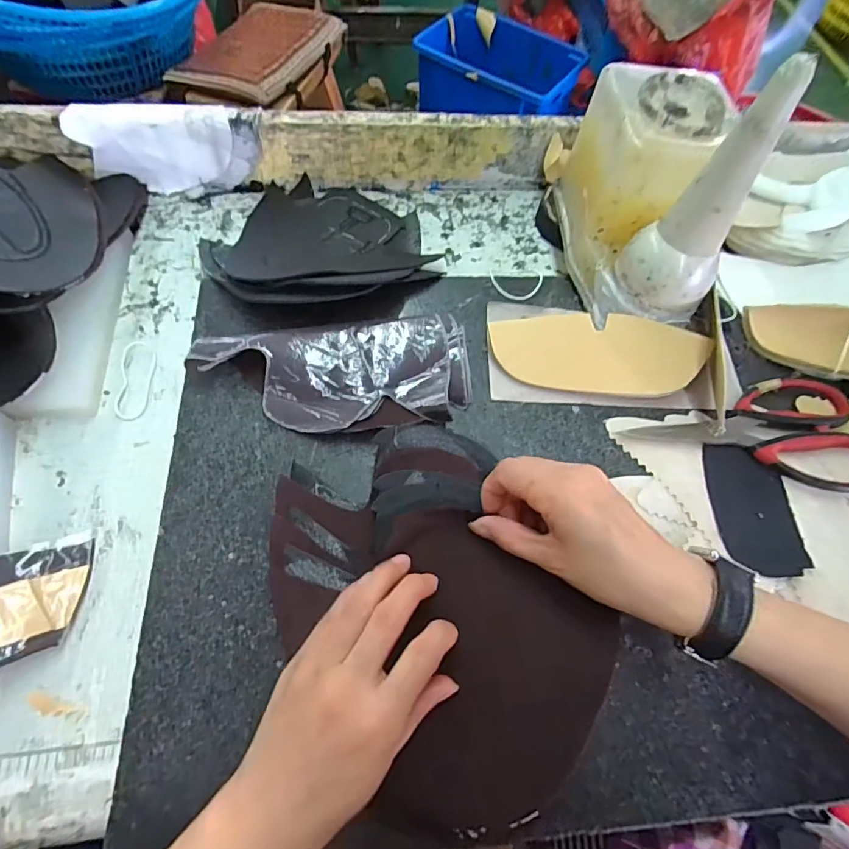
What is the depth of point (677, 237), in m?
0.333
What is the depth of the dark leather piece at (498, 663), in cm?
29.2
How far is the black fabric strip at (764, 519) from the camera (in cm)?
34.7
